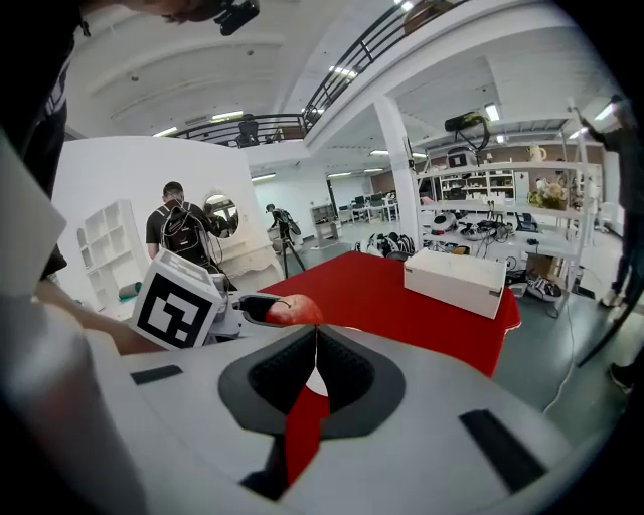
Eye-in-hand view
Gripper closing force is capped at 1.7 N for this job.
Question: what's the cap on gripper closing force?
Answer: The closing force is capped at 1.7 N.

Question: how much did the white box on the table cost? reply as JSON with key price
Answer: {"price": "can't tell from the photo"}

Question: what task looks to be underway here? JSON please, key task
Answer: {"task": "handling a red apple with grippers at a table, possibly to put it in the white box"}

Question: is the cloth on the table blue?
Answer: No, it's red.

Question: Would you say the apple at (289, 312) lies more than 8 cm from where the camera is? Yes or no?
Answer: yes

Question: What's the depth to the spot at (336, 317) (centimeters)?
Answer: 37.4

